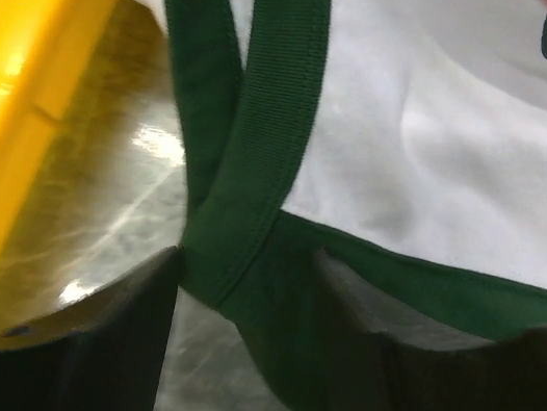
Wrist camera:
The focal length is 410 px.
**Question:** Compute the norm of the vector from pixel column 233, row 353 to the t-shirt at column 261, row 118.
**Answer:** 10.0 cm

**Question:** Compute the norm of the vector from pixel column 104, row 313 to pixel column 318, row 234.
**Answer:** 7.5 cm

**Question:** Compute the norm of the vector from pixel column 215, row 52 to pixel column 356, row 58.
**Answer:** 4.4 cm

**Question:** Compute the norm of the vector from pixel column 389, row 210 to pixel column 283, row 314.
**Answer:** 5.1 cm

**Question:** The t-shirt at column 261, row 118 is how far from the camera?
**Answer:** 12.3 cm

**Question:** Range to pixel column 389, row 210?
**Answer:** 14.3 cm

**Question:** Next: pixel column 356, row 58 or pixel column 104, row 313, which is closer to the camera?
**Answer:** pixel column 104, row 313

